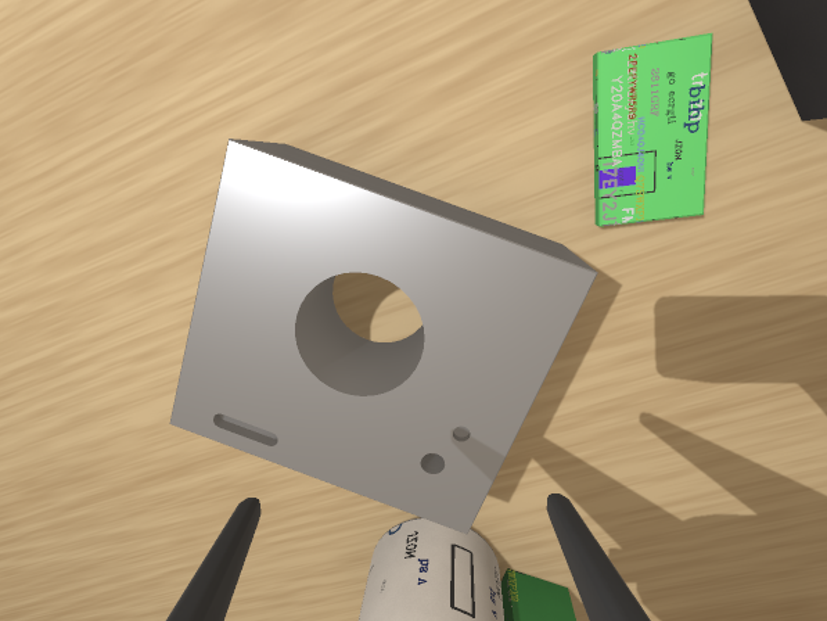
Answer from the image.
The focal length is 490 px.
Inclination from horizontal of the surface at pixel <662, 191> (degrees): 0
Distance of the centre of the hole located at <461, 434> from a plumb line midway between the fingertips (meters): 0.04
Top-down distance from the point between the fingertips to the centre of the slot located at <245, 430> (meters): 0.09
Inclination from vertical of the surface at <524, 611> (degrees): 0
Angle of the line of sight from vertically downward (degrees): 18
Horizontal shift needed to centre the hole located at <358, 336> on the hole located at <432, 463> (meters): 0.06
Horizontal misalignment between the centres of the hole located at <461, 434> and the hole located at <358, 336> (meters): 0.06
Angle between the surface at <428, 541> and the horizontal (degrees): 90
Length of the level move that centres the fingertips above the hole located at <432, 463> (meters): 0.05
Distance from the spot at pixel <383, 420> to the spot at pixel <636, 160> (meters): 0.15
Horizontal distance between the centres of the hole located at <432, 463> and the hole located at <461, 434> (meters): 0.02
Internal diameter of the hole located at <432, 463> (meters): 0.01
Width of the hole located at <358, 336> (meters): 0.05
